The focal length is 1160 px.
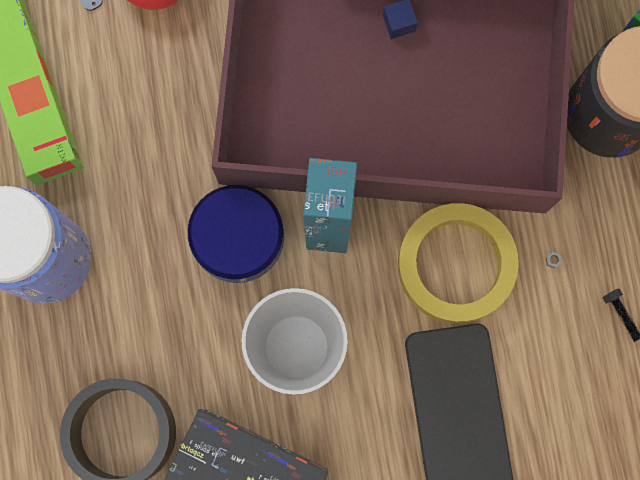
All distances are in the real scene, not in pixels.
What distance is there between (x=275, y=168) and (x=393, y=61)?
17.4 cm

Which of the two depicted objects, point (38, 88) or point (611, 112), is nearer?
point (611, 112)

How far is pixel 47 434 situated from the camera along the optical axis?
40.42 inches

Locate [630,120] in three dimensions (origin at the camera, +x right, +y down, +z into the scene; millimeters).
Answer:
(255, -98, 950)

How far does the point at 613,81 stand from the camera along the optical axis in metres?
0.938

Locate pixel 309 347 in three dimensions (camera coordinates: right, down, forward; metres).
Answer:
(-0.009, 0.096, 1.034)

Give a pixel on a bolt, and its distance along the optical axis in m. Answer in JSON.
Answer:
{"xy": [622, 313], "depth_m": 1.031}

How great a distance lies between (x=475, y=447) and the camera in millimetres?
1016

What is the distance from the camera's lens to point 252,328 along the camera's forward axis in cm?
97.3

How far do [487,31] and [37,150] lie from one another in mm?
427

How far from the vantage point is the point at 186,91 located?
1.075m

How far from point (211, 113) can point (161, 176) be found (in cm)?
7.5

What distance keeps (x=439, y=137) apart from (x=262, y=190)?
0.170 metres

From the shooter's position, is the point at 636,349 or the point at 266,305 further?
the point at 636,349

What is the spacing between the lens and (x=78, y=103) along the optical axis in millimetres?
1073

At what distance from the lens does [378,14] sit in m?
1.083

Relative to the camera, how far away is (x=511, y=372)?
1.035 m
